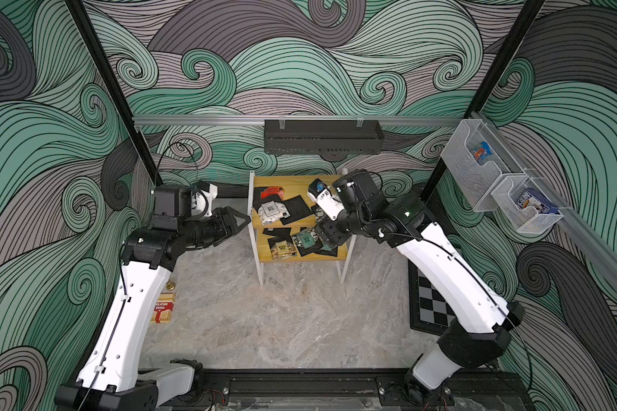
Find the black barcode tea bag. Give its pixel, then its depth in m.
(280, 236), 0.901 m
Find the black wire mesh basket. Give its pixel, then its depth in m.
(285, 136), 0.971 m
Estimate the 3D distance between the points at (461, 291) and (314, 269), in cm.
61.4
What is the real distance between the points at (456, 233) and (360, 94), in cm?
64.5
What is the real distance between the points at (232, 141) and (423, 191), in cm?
88.1
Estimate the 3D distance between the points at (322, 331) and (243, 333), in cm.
25.1
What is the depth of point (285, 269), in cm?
100.7
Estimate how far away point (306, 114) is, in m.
0.975
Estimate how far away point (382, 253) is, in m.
1.051
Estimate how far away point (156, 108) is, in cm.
95.4
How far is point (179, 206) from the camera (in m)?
0.508
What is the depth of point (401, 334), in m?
0.855
